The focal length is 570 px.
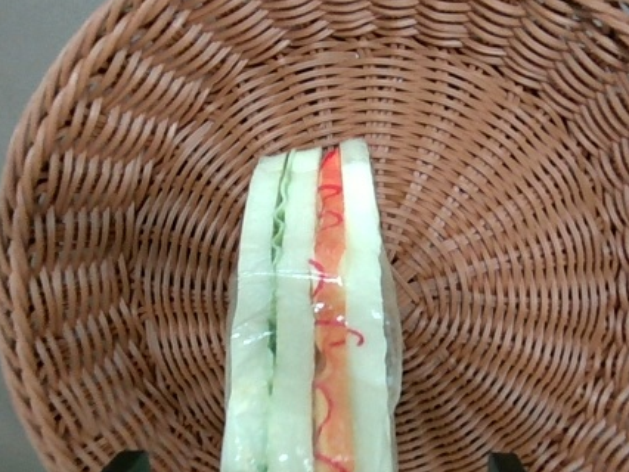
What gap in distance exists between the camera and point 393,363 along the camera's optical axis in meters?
0.178

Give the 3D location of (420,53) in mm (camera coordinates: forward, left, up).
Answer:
(243, -45, 76)

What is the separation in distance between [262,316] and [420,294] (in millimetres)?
89

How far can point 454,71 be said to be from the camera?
24.1cm

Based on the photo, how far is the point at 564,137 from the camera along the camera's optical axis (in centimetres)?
23.9

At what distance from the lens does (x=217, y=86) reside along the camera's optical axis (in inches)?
9.91

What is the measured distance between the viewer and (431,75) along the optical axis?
0.242m

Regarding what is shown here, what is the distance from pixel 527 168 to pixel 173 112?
15.1cm

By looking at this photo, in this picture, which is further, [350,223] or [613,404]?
[613,404]

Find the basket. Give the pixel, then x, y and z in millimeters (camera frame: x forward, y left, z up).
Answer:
(600, 211), at (242, -126, 11)

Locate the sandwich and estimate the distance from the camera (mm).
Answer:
(312,359), 175 mm

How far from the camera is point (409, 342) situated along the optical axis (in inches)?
9.98

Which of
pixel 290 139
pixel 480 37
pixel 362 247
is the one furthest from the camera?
pixel 290 139

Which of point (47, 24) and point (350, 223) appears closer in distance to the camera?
point (350, 223)

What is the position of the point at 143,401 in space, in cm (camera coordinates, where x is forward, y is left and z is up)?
(26.7, 7.8, -7.7)

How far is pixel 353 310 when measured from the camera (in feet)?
0.604

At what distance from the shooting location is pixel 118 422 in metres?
0.254

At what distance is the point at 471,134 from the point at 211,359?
0.153 metres

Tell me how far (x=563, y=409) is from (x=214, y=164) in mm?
193
